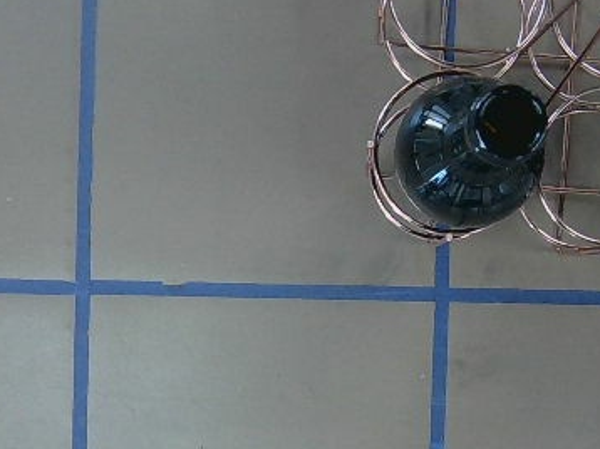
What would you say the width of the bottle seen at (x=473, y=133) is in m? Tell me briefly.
Looks like 0.068 m.

